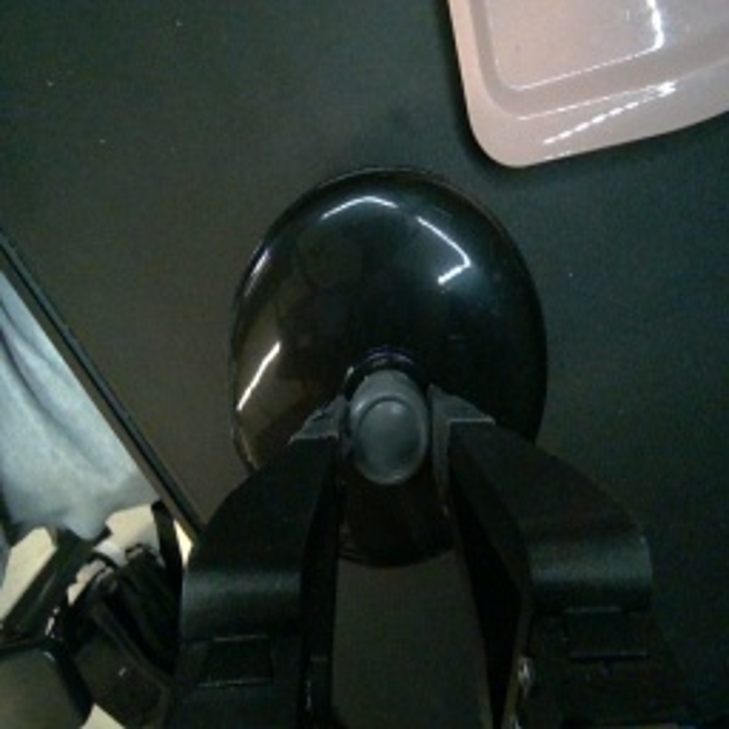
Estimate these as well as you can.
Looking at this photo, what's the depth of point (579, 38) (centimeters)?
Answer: 15.6 cm
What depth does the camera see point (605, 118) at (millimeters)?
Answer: 155 mm
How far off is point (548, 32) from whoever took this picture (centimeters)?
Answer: 15.7 cm
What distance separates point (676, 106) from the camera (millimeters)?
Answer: 150 mm
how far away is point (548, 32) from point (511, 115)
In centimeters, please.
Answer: 2.4 cm
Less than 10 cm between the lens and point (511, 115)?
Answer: nope
